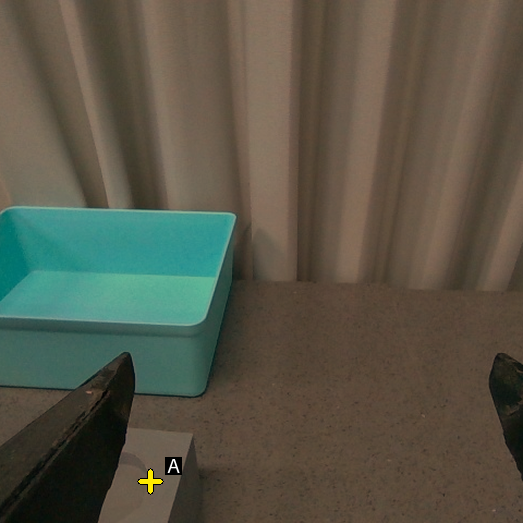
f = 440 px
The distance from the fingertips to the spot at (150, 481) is 22.3 cm.
